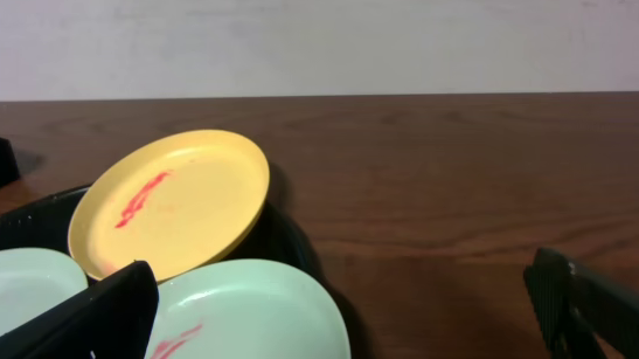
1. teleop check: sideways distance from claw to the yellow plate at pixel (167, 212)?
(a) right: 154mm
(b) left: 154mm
(b) left: 154mm
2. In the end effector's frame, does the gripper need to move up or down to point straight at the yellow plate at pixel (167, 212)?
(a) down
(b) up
(a) down
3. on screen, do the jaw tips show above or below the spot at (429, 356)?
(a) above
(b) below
(a) above
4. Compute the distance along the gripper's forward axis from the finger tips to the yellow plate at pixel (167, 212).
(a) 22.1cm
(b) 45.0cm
(a) 22.1cm
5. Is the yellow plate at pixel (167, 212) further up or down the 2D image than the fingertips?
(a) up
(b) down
(a) up
